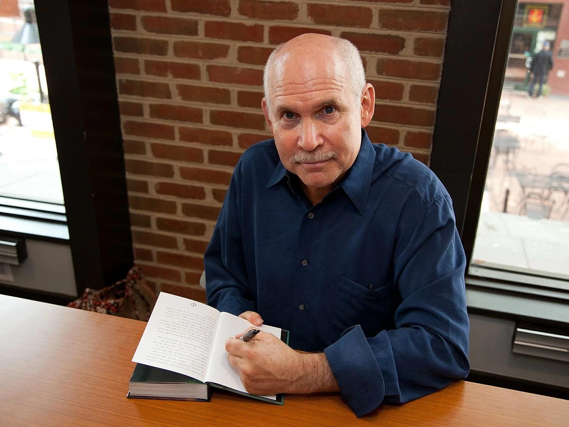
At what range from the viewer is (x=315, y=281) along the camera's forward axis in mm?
1271

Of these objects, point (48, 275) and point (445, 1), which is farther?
point (48, 275)

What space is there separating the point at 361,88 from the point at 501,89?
0.78 m

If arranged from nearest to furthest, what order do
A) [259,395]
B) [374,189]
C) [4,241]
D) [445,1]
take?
[259,395] < [374,189] < [445,1] < [4,241]

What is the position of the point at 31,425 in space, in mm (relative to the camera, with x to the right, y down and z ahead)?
(-484, 406, 911)

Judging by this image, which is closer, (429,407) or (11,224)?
(429,407)

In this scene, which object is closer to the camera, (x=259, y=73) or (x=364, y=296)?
(x=364, y=296)

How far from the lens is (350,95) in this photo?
1170 mm

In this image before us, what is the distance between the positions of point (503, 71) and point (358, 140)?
822 mm

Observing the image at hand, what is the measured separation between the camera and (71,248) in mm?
2268

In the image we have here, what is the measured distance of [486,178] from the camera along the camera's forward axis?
1.83m

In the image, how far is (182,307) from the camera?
1.05 m

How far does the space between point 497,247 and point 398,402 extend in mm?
1217

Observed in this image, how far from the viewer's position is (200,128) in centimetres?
203

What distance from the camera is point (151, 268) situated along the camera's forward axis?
7.73ft

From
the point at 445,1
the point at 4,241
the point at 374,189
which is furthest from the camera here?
the point at 4,241

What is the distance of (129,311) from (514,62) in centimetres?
200

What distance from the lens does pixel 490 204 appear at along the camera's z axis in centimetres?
191

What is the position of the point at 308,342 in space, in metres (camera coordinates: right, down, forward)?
(0.07, 0.37, 1.35)

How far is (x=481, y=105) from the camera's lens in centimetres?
164

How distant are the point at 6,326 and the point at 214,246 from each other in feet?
1.91

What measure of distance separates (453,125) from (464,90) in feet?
0.41

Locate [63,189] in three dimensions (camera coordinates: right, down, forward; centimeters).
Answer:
(-99, -11, 212)
